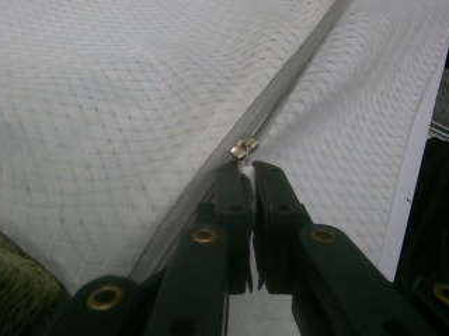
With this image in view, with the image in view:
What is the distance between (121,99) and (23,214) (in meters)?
0.067

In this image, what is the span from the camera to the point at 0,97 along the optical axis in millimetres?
144

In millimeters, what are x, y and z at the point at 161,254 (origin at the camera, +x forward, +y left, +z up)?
(107, 22, -30)

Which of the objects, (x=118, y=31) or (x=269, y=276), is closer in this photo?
(x=269, y=276)

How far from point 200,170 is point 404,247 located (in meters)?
0.213

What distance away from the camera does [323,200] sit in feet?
0.520

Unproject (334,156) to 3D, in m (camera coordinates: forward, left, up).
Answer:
(0.171, -0.061, 0.007)

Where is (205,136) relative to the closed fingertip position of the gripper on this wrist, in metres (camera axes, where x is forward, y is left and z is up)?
(0.013, 0.015, 0.021)

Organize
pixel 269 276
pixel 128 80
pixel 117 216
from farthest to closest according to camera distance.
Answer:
pixel 128 80, pixel 117 216, pixel 269 276

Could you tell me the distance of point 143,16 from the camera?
0.213 m

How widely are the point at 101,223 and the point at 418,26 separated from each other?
0.829 feet

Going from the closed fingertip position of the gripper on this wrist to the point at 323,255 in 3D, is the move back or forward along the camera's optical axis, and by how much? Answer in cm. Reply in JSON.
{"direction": "back", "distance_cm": 5.1}

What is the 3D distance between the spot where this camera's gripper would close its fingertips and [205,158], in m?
0.018

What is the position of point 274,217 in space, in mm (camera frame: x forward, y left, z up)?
(76, -12, -12)

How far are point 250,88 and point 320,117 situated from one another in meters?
0.046

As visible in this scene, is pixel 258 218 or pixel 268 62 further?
pixel 268 62

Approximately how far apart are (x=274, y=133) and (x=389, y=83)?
0.106 meters

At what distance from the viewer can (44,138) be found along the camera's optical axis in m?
0.122

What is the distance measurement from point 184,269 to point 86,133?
8.8cm

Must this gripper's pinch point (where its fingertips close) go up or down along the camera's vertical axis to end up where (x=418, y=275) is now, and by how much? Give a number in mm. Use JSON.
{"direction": "down", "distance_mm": 74}

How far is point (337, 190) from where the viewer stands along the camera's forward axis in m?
0.164

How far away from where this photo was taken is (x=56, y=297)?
91 millimetres

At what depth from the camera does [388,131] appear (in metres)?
0.190

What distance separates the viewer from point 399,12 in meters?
0.219

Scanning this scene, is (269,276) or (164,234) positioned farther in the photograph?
(164,234)

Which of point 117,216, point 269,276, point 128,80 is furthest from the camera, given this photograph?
point 128,80

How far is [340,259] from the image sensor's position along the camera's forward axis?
62 millimetres
